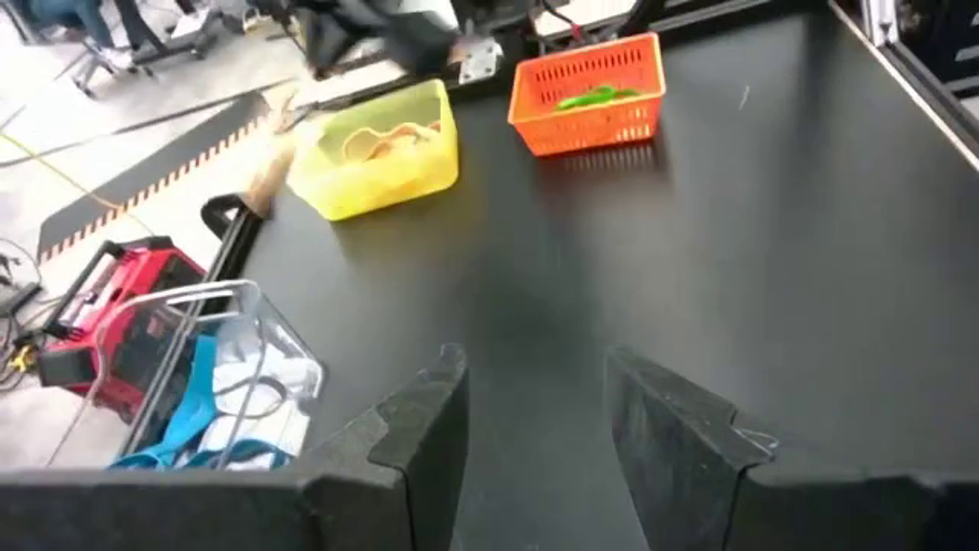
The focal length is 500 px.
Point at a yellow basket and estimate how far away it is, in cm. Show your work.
Position in the image: (348, 182)
Edge pixels: (287, 180), (454, 129)
Span in the image = √((454 − 287)² + (180 − 129)²) = 175 px
True span ≈ 19.4 cm
Distance from the camera = focal length × true span ÷ span in the image = 500 × 19.4 ÷ 175 = 55.4 cm
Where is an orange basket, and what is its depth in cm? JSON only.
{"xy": [620, 63], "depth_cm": 54.7}
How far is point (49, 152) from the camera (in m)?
3.72
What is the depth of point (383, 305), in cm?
48.1
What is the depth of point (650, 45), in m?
0.52
